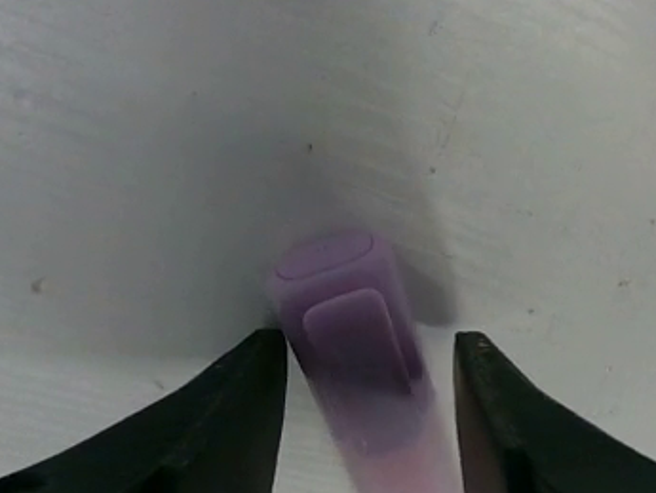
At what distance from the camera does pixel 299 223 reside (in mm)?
141

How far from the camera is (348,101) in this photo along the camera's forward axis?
13.0cm

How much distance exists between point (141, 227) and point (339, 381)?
4.6 cm

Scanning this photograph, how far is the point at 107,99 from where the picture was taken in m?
0.12

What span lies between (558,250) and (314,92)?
61mm

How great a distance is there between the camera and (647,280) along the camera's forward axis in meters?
0.16

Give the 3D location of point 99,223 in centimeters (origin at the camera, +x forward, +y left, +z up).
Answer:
(13.6, 4.0, 0.4)

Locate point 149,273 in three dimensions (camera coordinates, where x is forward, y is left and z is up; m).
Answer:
(0.142, 0.033, -0.005)

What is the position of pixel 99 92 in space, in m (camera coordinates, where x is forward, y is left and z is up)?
(0.124, 0.037, 0.025)

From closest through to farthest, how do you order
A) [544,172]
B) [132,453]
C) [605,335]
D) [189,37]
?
[132,453] < [189,37] < [544,172] < [605,335]

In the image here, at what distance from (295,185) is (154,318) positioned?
39mm

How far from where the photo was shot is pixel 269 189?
0.14 m

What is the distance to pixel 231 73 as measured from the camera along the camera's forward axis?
0.12 metres

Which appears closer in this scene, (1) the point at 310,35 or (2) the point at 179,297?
(1) the point at 310,35

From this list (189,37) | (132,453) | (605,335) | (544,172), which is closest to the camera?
(132,453)

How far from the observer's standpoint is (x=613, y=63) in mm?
131

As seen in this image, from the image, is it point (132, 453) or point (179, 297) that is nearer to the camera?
point (132, 453)

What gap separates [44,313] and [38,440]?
0.03 meters

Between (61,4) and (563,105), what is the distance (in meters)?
0.09

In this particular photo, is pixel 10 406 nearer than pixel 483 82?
No

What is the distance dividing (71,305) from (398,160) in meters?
0.07

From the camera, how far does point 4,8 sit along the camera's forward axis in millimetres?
116

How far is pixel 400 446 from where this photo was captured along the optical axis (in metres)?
0.15
